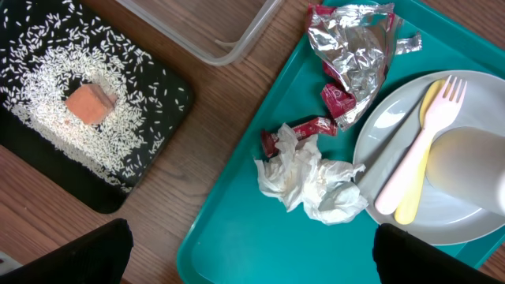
Would turning the camera left swing it toward or away from the orange cube at (90, 105)? toward
If a scanner bar swept this photo starting at its right side, which would it pass over later, the orange cube at (90, 105) or the white cup? the orange cube
If I push the white cup from its left side, will it move toward the centre or away from the centre of the photo? away from the centre
Dragging the red wrapper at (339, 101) to the right in the image: away from the centre or toward the centre? away from the centre
Which of the white cup or the orange cube at (90, 105) survives longer if the picture is cropped upward from its bottom? the orange cube
In a 1x2 grid whose cells are indexed by increasing x, which cell contains the red wrapper, column 1 or column 0? column 1
